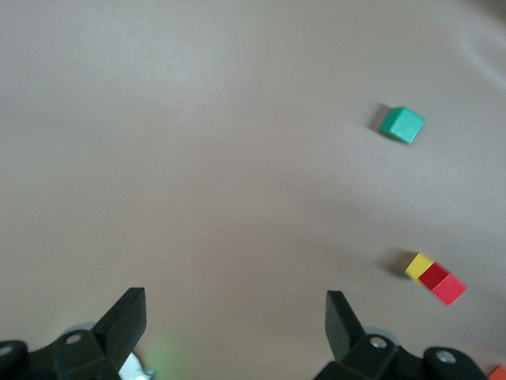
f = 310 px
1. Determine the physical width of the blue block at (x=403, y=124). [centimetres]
Something like 6.2 cm.
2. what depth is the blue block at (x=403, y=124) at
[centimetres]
Approximately 54.5 cm.
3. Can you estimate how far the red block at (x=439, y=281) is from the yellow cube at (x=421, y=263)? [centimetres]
Somewhere around 7.1 cm.
